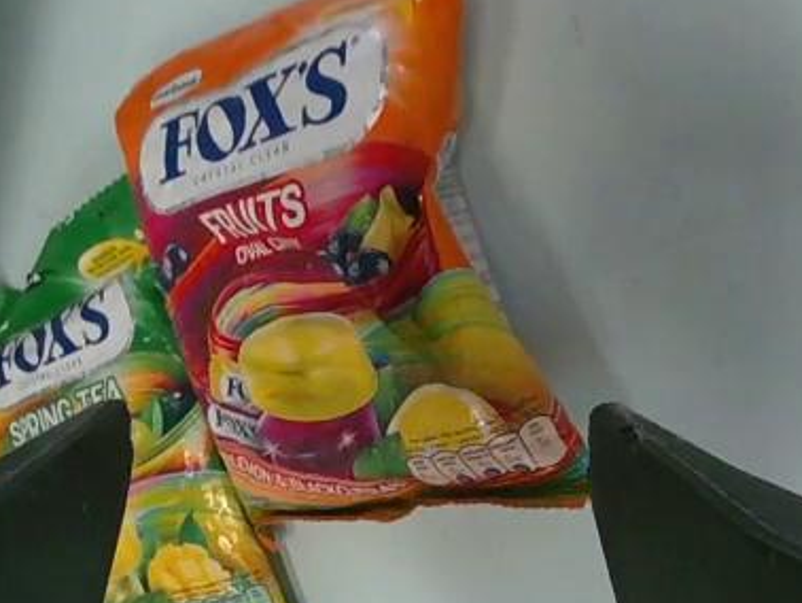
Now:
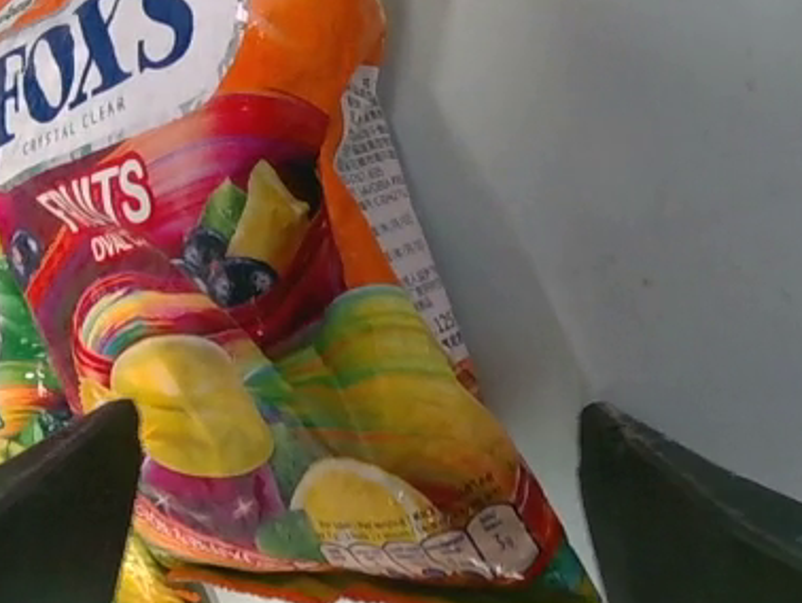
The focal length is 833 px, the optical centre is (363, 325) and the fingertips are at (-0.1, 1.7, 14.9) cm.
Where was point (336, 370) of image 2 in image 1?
[427, 330]
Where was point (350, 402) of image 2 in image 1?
[439, 349]
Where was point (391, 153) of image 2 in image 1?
[459, 193]
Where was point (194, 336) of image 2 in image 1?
[319, 312]
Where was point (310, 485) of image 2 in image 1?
[407, 409]
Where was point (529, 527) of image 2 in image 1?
[560, 434]
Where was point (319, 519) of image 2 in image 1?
[410, 437]
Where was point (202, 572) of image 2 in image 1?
[288, 516]
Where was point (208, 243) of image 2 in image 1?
[347, 239]
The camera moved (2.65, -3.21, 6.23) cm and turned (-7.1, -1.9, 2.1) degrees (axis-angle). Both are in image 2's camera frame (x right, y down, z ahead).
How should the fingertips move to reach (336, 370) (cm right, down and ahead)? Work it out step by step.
Match in image 1: (427, 330)
Lens distortion: small
Corrected for the turn = (427, 330) rotated by (7.1, 1.9, -2.1) degrees = (454, 223)
Shift in y = 223 - 370 = -147 px
Pixels from centre = 223 - 325 = -102 px
Depth = (focal length * move down - pixels from centre * move ahead) / shift = (833 * (-3.21) - (-102) * 6.23) / (-147) = (-2673.93 - (-635.46)) / (-147) = -2038.47 / (-147) = 13.9 cm
Right of the camera = (x - centre x) * depth / focal length = (336 - 363) * 13.9 / 833 = -0.5 cm
Down from the camera = (y - centre y) * depth / focal length = (370 - 325) * 13.9 / 833 = 0.8 cm
Offset = (right, down, depth) - fingertips = (-0.5, 0.8, 13.9) - (-0.1, 1.7, 14.9) = (-0.4, -0.9, -1.0) cm
Between the fingers? maybe
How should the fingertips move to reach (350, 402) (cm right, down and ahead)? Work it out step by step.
Match in image 1: (439, 349)
Lens distortion: small
Corrected for the turn = (439, 349) rotated by (7.1, 1.9, -2.1) degrees = (466, 242)
Shift in y = 242 - 402 = -160 px
Pixels from centre = 242 - 325 = -83 px
Depth = (focal length * move down - pixels from centre * move ahead) / shift = (833 * (-3.21) - (-83) * 6.23) / (-160) = (-2673.93 - (-517.09)) / (-160) = -2156.84 / (-160) = 13.5 cm
Right of the camera = (x - centre x) * depth / focal length = (350 - 363) * 13.5 / 833 = -0.2 cm
Down from the camera = (y - centre y) * depth / focal length = (402 - 325) * 13.5 / 833 = 1.2 cm
Offset = (right, down, depth) - fingertips = (-0.2, 1.2, 13.5) - (-0.1, 1.7, 14.9) = (-0.1, -0.5, -1.4) cm
Between the fingers? maybe
